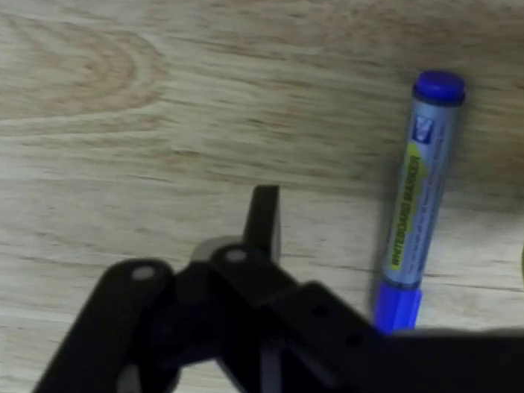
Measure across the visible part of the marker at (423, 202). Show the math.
Real size ≈ 1.8 cm
Endpoints: (397, 198), (440, 206)
Size in pixels = √((440 − 397)² + (206 − 198)²) = 44 px
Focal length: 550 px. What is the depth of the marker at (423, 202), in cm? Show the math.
Depth = focal length × real size ÷ size in pixels = 550 × 1.8 ÷ 44 = 22.5 cm
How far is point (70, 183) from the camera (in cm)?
22.2
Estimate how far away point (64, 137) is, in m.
0.212
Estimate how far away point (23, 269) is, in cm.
24.4
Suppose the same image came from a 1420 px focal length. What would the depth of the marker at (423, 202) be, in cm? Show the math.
Depth = focal length × real size ÷ size in pixels = 1420 × 1.8 ÷ 44 = 58.1 cm
